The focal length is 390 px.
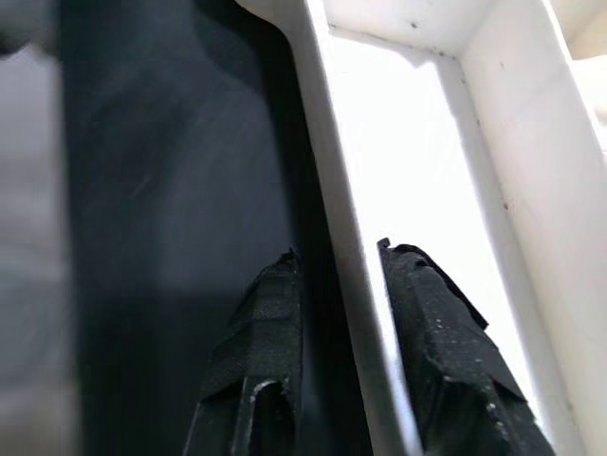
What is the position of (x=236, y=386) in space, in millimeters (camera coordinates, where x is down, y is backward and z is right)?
(26, -61, -11)

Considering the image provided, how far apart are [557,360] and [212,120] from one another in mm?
165

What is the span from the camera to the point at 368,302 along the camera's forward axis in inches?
3.13

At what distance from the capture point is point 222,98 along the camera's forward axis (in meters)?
0.14

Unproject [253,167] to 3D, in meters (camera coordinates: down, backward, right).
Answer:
(-0.020, -0.133, -0.018)

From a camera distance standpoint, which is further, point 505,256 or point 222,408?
point 505,256

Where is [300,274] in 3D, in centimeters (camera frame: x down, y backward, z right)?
(1.0, -8.1, -0.1)

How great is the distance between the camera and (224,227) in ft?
0.40

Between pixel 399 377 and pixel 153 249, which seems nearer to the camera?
pixel 399 377

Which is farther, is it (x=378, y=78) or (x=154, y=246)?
(x=378, y=78)

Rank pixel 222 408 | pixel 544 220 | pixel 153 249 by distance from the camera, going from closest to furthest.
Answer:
pixel 222 408 → pixel 153 249 → pixel 544 220

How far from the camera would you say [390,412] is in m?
0.07

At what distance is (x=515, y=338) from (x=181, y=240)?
0.13 meters

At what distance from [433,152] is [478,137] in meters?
0.03

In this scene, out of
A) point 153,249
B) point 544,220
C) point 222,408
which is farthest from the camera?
point 544,220

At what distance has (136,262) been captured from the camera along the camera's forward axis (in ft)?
0.37

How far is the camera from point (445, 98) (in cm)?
18.4

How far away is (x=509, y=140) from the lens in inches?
6.62

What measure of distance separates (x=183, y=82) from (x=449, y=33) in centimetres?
12.5

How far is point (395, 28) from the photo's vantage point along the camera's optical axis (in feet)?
0.57

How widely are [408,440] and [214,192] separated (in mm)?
90

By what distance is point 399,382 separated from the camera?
0.239ft

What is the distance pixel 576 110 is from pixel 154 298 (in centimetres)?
15.7
